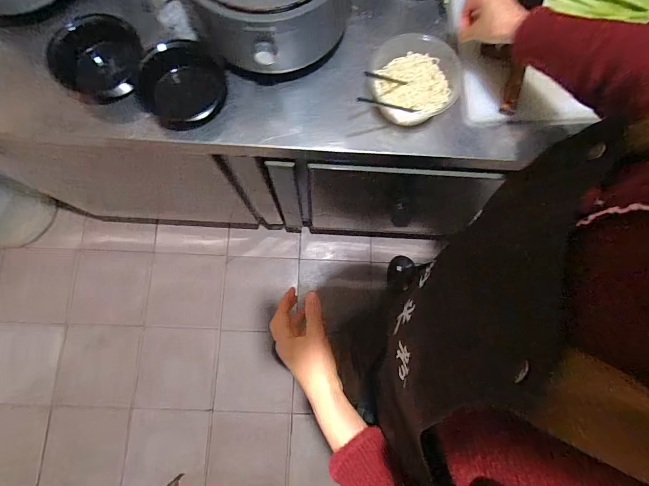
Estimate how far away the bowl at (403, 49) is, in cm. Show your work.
Edge pixels: (367, 80), (461, 79)
Real size ~ 18.0 cm
Size in the image = sqrt((461 - 367)**2 + (80 - 79)**2) = 94 px
Focal length ~ 350 px
Depth = focal length * real size / size in the image = 350 * 18.0 / 94 = 67.0 cm
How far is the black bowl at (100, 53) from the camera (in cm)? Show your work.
Edge pixels: (46, 56), (142, 56)
Real size ~ 18.6 cm
Size in the image = 142 - 46 = 96 px
Depth = focal length * real size / size in the image = 350 * 18.6 / 96 = 67.8 cm
